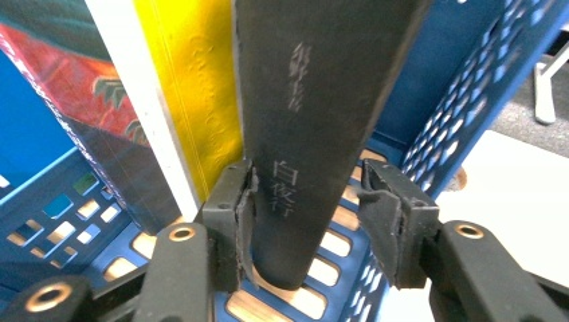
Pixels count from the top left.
As far as I can tell, the yellow book at (195,101) is 11.0cm from the camera.
Taking depth into account, the spot at (361,235) and the yellow book at (195,101) are 16.5cm apart.
As the crow flies, the spot at (432,193) to the spot at (505,27) is 9.6cm.
Looking at the spot at (432,193) and the spot at (505,27), the camera sits closer to the spot at (432,193).
The spot at (26,121) has a depth from the camera of 16.7cm.
